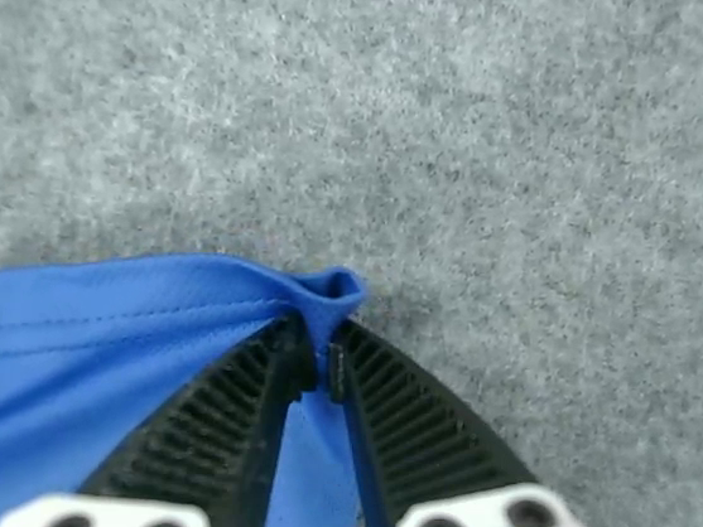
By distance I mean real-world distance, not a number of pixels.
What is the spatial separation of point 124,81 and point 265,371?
75 millimetres

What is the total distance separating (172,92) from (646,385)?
0.14m

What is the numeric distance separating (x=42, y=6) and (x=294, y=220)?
2.88 inches

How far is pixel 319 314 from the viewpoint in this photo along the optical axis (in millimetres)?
129

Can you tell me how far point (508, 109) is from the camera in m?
0.14

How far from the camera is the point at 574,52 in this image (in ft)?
0.47

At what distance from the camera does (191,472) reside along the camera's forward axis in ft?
0.28

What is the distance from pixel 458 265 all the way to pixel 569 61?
2.29 inches

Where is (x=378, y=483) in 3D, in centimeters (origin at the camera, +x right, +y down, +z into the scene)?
(0.4, 3.3, 8.8)

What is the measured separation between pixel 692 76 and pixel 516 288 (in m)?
0.07

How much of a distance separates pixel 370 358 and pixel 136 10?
0.09 m

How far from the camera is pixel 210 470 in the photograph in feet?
0.29

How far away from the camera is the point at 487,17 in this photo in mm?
140

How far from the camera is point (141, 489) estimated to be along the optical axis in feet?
0.27

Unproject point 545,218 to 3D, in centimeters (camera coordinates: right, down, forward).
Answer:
(5.0, -1.1, 14.7)

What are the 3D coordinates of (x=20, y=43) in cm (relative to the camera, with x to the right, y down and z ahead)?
(-7.4, -4.9, 12.8)

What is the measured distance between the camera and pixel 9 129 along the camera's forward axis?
0.13 metres

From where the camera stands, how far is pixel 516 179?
0.475ft
